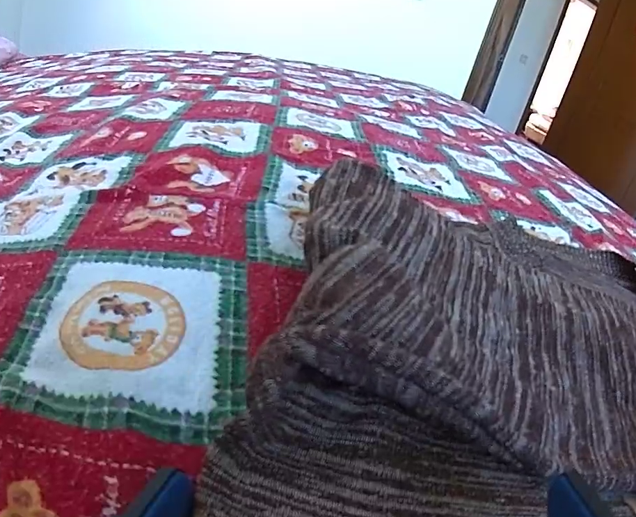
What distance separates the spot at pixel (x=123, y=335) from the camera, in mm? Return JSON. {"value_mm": 145}
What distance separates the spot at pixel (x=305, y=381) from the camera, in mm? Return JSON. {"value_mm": 124}
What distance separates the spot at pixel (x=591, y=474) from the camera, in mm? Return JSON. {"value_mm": 112}
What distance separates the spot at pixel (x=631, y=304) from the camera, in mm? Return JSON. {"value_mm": 257}
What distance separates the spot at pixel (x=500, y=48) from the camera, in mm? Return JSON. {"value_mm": 3510}
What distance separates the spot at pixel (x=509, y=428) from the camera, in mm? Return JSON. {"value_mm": 121}
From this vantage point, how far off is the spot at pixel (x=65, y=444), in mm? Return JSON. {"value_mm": 101}
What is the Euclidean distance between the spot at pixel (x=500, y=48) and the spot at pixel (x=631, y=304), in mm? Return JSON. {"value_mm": 4148}
